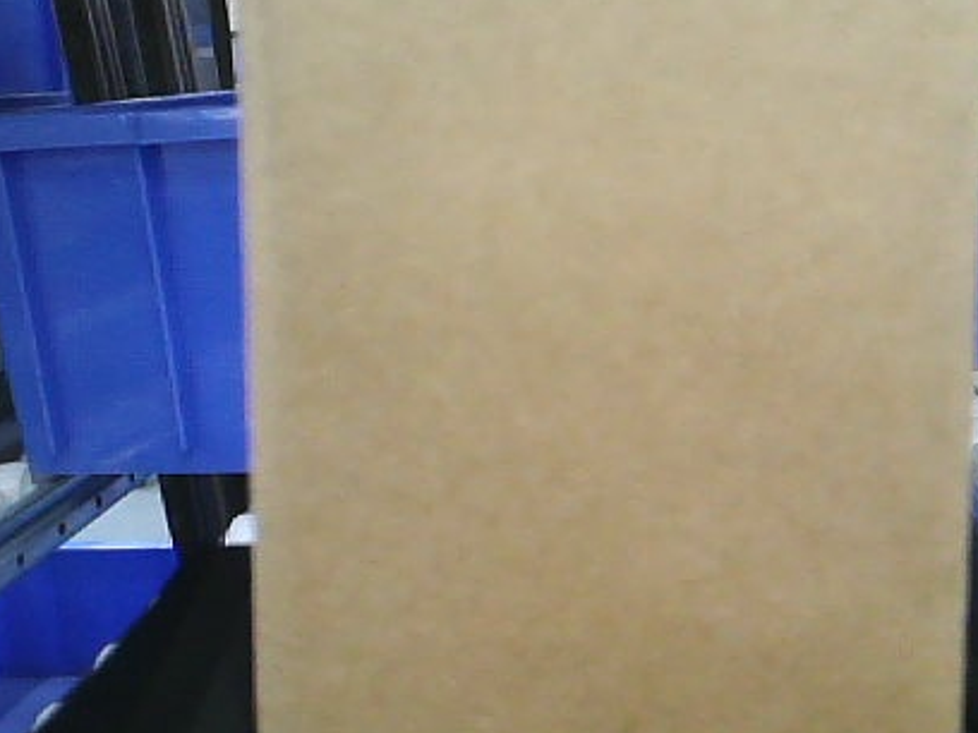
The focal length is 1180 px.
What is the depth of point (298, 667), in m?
0.081
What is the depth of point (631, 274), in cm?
7.5
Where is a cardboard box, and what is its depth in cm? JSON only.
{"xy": [614, 334], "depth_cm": 7.6}
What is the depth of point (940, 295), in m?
0.076
